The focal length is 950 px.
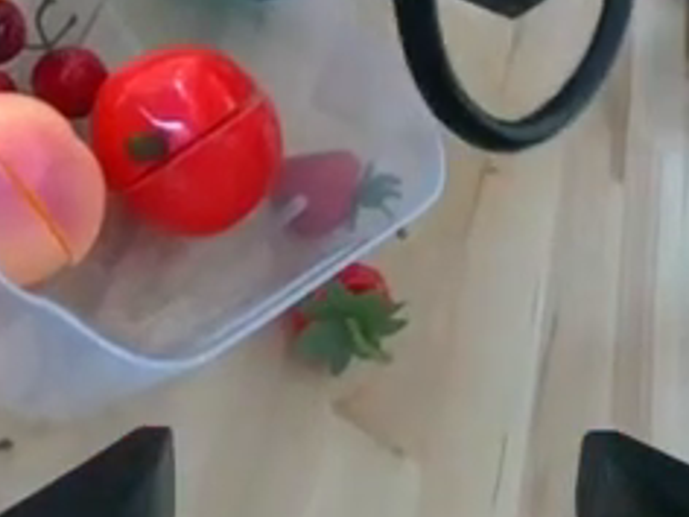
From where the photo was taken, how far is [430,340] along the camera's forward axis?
1.218 feet

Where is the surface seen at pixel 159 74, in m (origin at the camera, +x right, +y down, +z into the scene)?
(-0.055, -0.054, 0.278)

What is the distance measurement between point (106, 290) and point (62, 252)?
4.6 cm

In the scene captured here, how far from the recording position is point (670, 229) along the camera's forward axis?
510mm

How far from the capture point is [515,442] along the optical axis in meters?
0.376

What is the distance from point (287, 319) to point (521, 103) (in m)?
0.201

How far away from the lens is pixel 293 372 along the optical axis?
0.325 meters

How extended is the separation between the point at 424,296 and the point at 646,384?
0.435ft

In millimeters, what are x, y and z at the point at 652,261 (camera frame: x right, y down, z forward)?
(154, 2, 486)

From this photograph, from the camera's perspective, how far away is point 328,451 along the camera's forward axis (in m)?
0.320

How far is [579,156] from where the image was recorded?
0.486 meters

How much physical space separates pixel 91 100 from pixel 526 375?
209 millimetres

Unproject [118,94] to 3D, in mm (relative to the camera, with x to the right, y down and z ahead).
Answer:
(-67, -48, 278)

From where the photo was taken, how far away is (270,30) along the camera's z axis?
1.215ft

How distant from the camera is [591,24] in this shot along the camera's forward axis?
54.6 cm

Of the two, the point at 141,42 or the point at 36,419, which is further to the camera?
the point at 141,42

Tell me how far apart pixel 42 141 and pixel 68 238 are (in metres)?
0.026

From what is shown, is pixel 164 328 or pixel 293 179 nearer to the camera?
pixel 164 328

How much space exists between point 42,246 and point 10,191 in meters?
0.017

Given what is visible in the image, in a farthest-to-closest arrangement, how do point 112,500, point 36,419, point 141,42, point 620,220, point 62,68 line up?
1. point 620,220
2. point 141,42
3. point 62,68
4. point 36,419
5. point 112,500

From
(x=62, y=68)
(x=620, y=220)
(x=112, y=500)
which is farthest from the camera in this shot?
(x=620, y=220)

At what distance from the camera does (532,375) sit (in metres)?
0.398

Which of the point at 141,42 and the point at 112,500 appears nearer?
the point at 112,500
